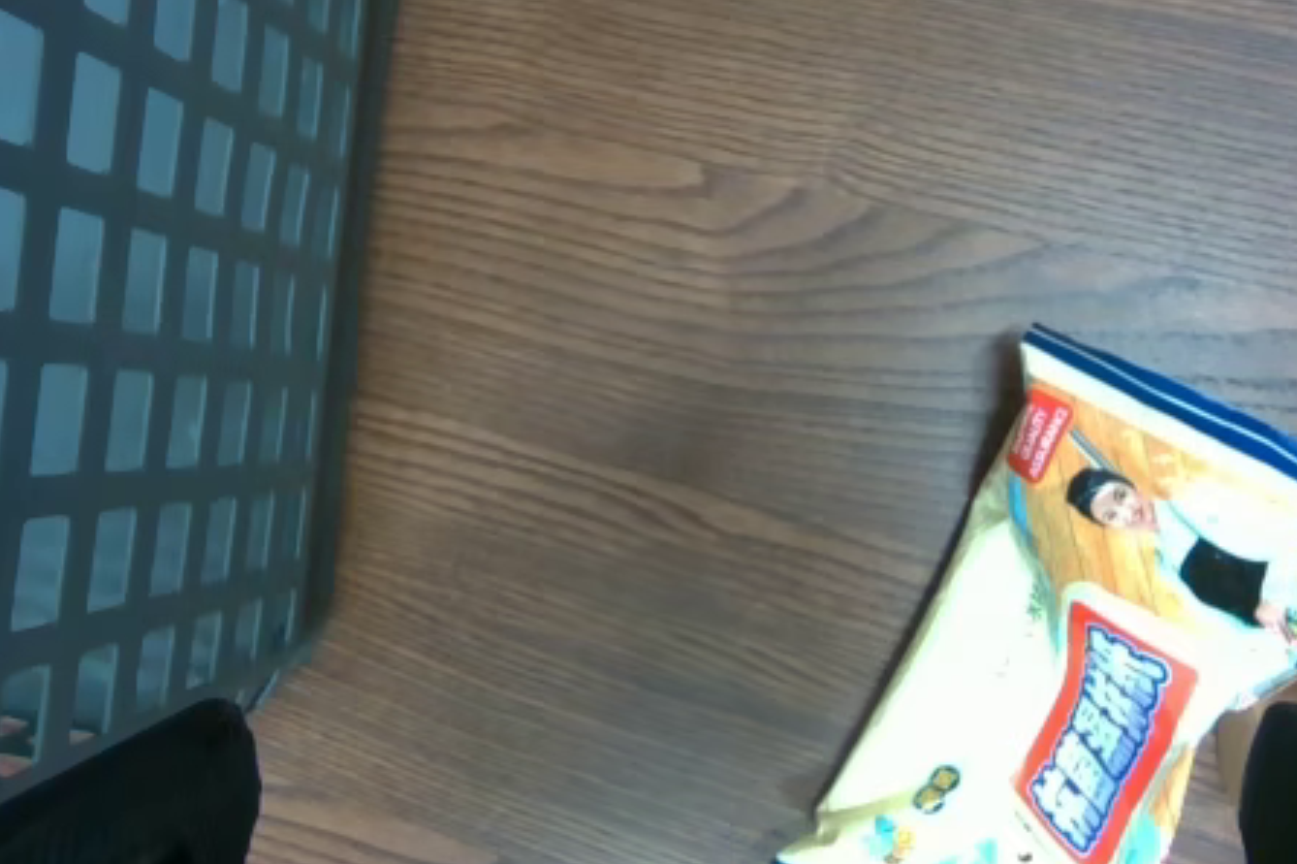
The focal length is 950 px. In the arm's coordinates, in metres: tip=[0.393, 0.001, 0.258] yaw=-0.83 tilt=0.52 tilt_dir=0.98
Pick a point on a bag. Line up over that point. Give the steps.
Bag: at (1179, 560)
Going straight down, the gripper lands at: (823, 541)
Offset right in the image ≈ 0.109 m
Offset up in the image ≈ 0.002 m
Image right, in the arm's axes = (cos(yaw), sin(yaw)) = (cos(-0.83), sin(-0.83)) = (0.675, -0.738)
Image up, in the arm's axes = (-sin(yaw), cos(yaw)) = (0.738, 0.675)
Move = offset right · image right + offset up · image up = 0.109 · (0.675, -0.738) + 0.002 · (0.738, 0.675) = (0.075, -0.079) m
New position = tip + move = (0.393, 0.001) + (0.075, -0.079) = (0.468, -0.078) m
Distance to move = √(0.075² + (-0.079)²) = 0.109 m
Lined up to begin with (within 0.02 m)? 0.109 ≥ 0.02, so no
